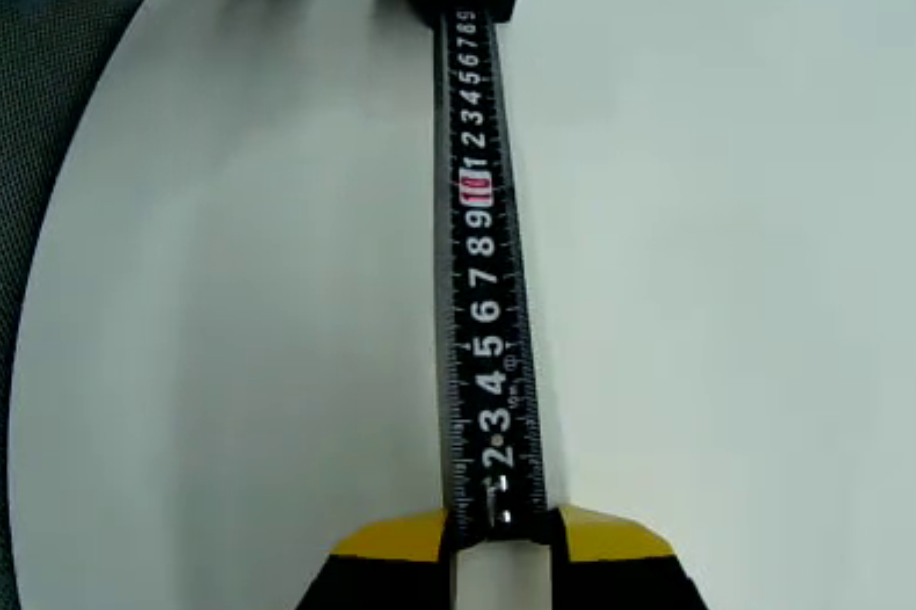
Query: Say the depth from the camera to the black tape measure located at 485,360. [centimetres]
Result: 12.2 centimetres.
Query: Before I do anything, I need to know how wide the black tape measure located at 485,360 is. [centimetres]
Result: 2.2 centimetres.
